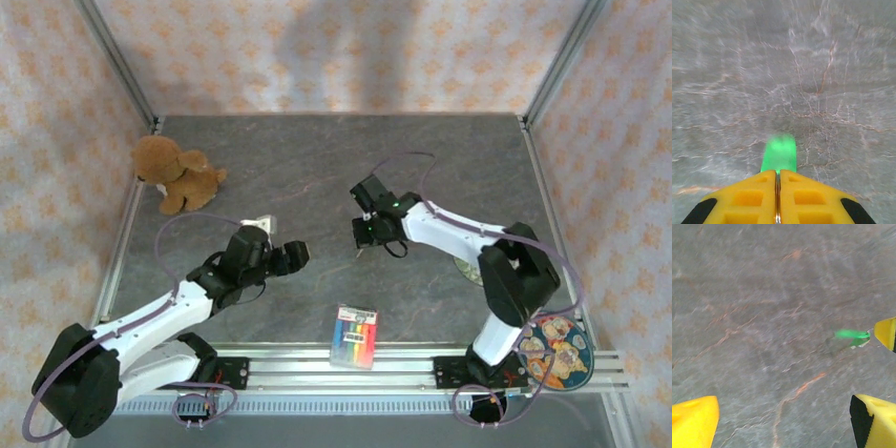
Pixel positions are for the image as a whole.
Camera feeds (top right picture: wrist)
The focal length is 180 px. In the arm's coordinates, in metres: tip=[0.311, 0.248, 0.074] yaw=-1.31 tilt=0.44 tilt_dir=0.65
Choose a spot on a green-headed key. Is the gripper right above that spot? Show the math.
Green-headed key: at (779, 155)
Spot straight below the gripper: (789, 153)
Offset right in the picture ≈ -0.008 m
Offset up in the picture ≈ -0.001 m
Picture right, in the arm's axes = (cos(yaw), sin(yaw)) = (cos(-1.31), sin(-1.31)) = (0.258, -0.966)
Picture up, in the arm's axes = (-sin(yaw), cos(yaw)) = (0.966, 0.258)
Move = offset right × picture right + offset up × picture up = -0.008 × (0.258, -0.966) + (-0.001) × (0.966, 0.258) = (-0.003, 0.007) m
Goal = tip + move = (0.311, 0.248) + (-0.003, 0.007) = (0.308, 0.255) m
Length of the move = √((-0.003)² + 0.007²) = 0.008 m
Lined up (within 0.02 m)? 0.008 < 0.02, so yes
